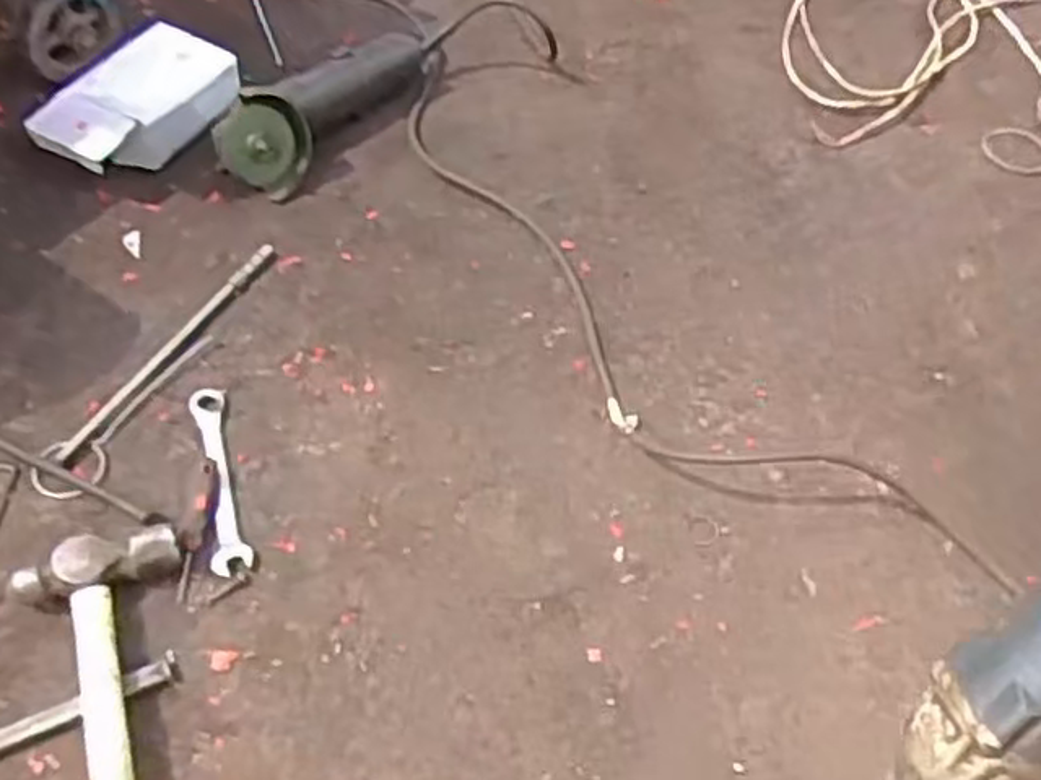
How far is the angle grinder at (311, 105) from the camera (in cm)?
113.6
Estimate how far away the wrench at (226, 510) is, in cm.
87.1
